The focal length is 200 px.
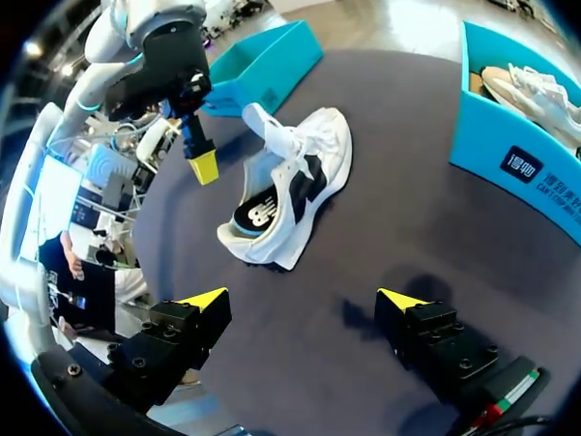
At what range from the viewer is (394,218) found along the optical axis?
0.258 meters

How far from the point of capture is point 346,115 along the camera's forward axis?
1.161ft

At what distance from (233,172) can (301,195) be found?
262 millimetres

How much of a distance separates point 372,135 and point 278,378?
1.467 ft

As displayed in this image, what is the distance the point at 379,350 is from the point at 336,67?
619mm

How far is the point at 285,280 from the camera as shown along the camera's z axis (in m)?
0.314

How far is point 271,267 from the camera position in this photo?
334 millimetres

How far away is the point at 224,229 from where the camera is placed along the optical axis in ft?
0.841

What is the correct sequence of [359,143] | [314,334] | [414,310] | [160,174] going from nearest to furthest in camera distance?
[414,310] < [314,334] < [359,143] < [160,174]

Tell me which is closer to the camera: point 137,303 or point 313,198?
point 313,198

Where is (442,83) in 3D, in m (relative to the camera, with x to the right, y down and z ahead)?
(0.312, -0.286, 0.265)

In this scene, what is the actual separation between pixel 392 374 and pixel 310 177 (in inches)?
11.85

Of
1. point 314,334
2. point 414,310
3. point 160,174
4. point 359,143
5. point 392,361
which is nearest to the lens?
point 414,310

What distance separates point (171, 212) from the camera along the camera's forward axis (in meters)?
0.579

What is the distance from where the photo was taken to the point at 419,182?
25.2 centimetres

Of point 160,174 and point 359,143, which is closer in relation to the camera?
point 359,143

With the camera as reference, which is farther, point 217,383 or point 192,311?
point 217,383

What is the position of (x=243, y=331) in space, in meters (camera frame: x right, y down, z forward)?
(-0.089, 0.205, 0.323)

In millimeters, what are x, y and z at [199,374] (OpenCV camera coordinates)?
(-225, 370, 342)

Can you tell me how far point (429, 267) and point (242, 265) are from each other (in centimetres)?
31.1

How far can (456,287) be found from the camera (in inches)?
7.33

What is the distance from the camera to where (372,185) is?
0.949 ft

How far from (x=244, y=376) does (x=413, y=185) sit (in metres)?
0.443
